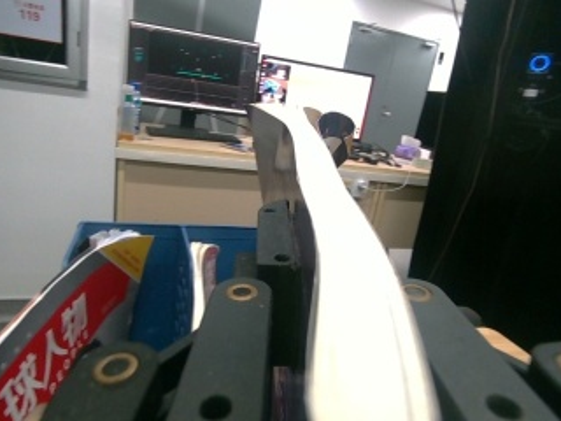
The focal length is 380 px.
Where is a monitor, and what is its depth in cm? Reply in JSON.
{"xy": [298, 83], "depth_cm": 193.3}
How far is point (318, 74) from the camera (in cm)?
194.0
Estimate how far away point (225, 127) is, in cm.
209.9
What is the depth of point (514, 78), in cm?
144.2
